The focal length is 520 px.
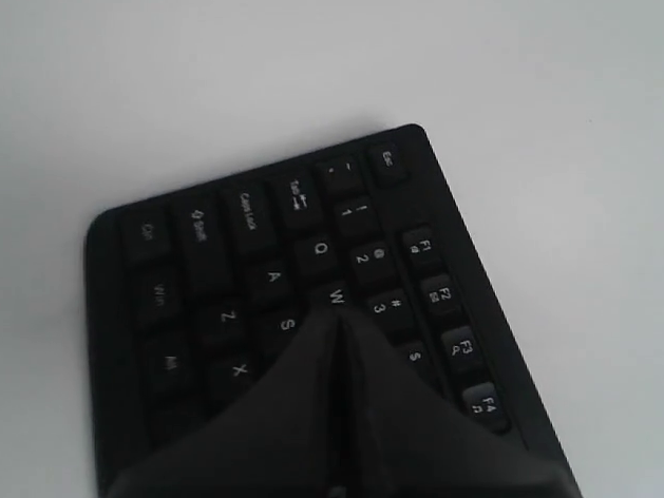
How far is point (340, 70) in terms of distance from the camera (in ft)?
0.787

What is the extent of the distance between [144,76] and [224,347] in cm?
13.5

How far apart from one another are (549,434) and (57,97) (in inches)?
9.36

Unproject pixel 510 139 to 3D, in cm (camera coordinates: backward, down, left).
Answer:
(-23.0, -4.9, -7.9)

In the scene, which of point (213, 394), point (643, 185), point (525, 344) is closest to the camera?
point (213, 394)

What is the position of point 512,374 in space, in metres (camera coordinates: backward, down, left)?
(-0.177, 0.042, -0.060)

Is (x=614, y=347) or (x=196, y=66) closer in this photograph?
(x=614, y=347)

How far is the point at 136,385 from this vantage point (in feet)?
0.587

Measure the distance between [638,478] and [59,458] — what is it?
201mm

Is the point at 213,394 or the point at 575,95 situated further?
the point at 575,95

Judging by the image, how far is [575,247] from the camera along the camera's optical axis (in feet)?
0.705

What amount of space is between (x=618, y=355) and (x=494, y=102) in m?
0.118

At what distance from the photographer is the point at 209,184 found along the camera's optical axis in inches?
8.07

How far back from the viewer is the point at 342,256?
19.1 centimetres

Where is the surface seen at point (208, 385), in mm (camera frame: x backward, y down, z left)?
(-176, 45, 41)

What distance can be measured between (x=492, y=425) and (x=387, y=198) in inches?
3.40

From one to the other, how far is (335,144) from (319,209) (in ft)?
0.147

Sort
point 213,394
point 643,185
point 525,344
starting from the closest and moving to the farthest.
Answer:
point 213,394 < point 525,344 < point 643,185

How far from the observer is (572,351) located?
0.661ft

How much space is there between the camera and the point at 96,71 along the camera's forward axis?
236 mm

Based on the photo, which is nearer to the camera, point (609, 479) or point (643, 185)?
point (609, 479)

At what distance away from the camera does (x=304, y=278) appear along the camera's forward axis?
18.8 centimetres

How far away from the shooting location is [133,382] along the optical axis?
0.179m
